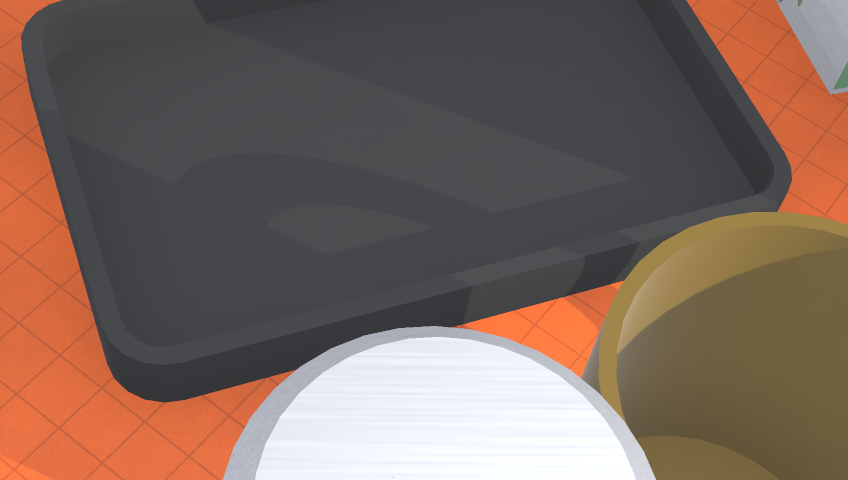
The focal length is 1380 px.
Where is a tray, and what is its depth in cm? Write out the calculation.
Pixel: (372, 165)
Edge pixels: (65, 216), (711, 40)
Size in the image = √((711 − 65)² + (216 − 40)²) = 670 px
Real size ≈ 17.5 cm
Distance = focal length × real size / size in the image = 1380 × 17.5 / 670 = 36.0 cm
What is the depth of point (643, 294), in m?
0.245
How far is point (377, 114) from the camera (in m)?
0.362
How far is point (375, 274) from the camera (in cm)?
33.3
